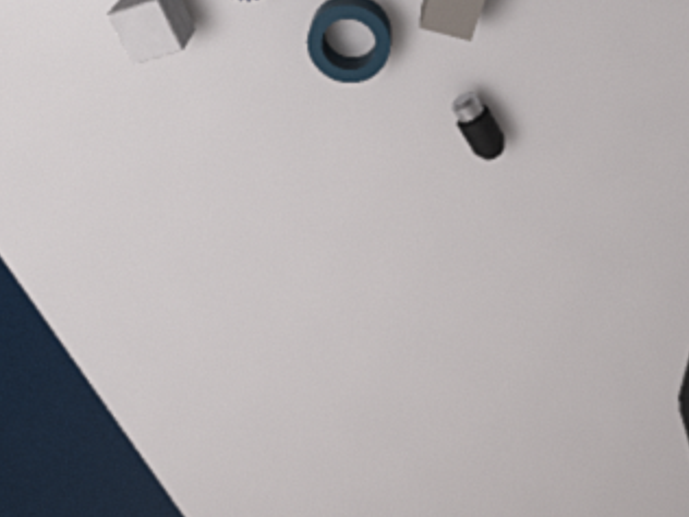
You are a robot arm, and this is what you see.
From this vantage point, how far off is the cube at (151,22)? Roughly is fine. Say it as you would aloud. Forty-seven centimetres
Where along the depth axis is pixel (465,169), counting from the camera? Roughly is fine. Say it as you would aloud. Fifty-five centimetres
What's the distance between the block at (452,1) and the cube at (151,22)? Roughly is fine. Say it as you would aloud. Seventeen centimetres
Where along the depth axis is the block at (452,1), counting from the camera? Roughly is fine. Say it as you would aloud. Forty-five centimetres
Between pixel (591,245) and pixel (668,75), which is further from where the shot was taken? Pixel (591,245)
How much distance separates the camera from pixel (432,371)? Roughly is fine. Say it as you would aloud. Sixty-six centimetres
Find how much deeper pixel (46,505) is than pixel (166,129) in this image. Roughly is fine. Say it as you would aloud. One hundred eighty-nine centimetres
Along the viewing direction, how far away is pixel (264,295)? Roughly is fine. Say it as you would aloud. Sixty-three centimetres
